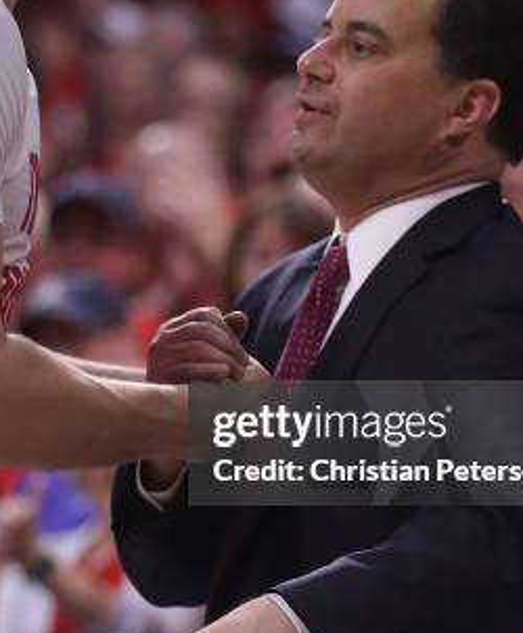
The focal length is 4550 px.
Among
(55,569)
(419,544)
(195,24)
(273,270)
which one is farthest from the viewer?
(195,24)

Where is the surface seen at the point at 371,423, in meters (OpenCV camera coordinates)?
(0.12, 0.12, 4.97)

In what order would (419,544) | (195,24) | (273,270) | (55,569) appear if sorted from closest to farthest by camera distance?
(419,544) → (273,270) → (55,569) → (195,24)

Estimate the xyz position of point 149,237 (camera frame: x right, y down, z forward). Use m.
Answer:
(-0.29, -0.20, 11.67)

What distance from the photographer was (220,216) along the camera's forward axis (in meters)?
11.5

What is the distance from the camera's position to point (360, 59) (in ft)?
18.0

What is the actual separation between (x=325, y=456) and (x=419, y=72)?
602mm

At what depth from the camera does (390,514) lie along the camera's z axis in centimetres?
493

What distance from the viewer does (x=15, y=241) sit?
4.91 m

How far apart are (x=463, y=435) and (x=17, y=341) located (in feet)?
1.82

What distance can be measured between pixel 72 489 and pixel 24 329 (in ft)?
1.73

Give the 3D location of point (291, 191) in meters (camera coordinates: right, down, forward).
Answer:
(0.06, -0.25, 9.07)

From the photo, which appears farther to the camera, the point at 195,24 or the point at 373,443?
the point at 195,24

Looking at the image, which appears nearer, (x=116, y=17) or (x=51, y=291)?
(x=51, y=291)

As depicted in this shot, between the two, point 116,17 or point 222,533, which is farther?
point 116,17

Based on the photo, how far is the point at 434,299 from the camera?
16.5ft

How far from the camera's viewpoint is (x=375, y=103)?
5.41m

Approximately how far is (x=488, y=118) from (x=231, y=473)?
62cm

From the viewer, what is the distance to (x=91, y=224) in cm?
1123

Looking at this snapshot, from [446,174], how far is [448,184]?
15 mm

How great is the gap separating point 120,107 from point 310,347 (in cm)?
1087

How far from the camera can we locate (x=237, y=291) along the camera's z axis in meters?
9.15

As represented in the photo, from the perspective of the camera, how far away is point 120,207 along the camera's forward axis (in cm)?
1128
